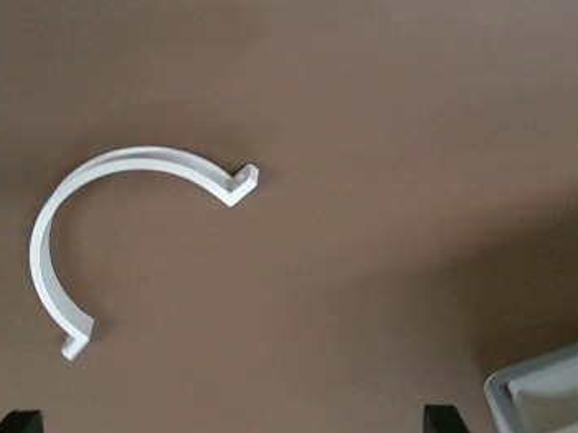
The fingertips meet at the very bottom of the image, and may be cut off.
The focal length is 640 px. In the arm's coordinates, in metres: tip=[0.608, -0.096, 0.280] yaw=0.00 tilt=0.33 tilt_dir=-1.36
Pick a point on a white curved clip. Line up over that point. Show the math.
White curved clip: pixel (227, 187)
Spot straight below the gripper: (229, 98)
Gap right in the image ≈ -0.005 m
Gap up in the image ≈ -0.056 m
Image right, in the arm's axes = (cos(yaw), sin(yaw)) = (cos(0.00), sin(0.00)) = (1.000, 0.000)
Image up, in the arm's axes = (-sin(yaw), cos(yaw)) = (0.000, 1.000)
Move = gap right * image right + gap up * image up = -0.005 * (1.000, 0.000) + (-0.056) * (0.000, 1.000) = (-0.005, -0.056) m
Goal = tip + move = (0.608, -0.096) + (-0.005, -0.056) = (0.603, -0.152) m
Distance to move = sqrt((-0.005)^2 + (-0.056)^2) = 0.056 m
Lined up before the move (within 0.02 m)? 0.056 >= 0.02, so no
